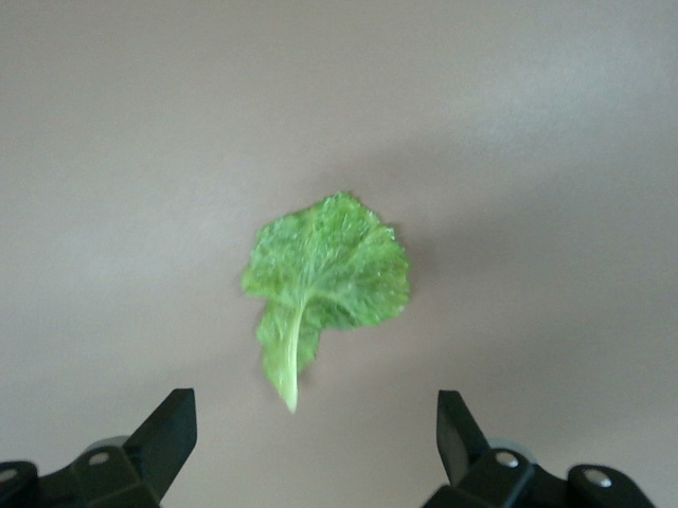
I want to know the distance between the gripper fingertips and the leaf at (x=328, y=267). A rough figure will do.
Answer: 0.17 m
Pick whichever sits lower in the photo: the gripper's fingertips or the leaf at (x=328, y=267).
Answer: the gripper's fingertips
